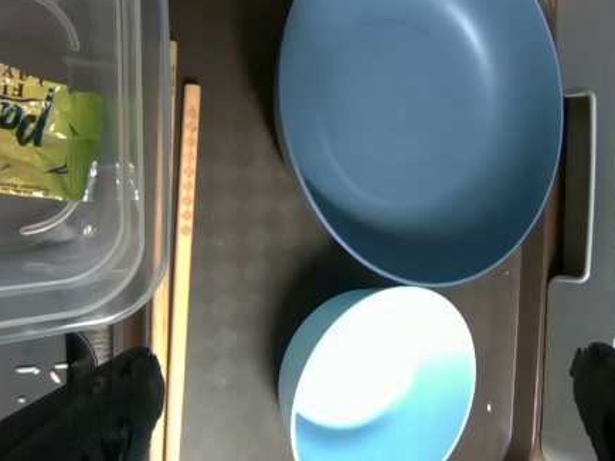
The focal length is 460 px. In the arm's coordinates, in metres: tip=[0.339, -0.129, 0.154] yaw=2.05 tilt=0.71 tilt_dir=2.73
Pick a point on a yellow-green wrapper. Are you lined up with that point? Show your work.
Yellow-green wrapper: pixel (3, 128)
Spot straight below the gripper: (185, 265)
Gap right in the picture ≈ -0.069 m
Gap up in the picture ≈ 0.058 m
Picture right, in the arm's axes = (cos(yaw), sin(yaw)) = (cos(2.05), sin(2.05)) = (-0.461, 0.887)
Picture up, in the arm's axes = (-sin(yaw), cos(yaw)) = (-0.887, -0.461)
Move = gap right × picture right + gap up × picture up = -0.069 × (-0.461, 0.887) + 0.058 × (-0.887, -0.461) = (-0.020, -0.088) m
New position = tip + move = (0.339, -0.129) + (-0.020, -0.088) = (0.319, -0.217) m
Distance to move = √((-0.020)² + (-0.088)²) = 0.090 m
Lined up (within 0.02 m)? 0.090 ≥ 0.02, so no
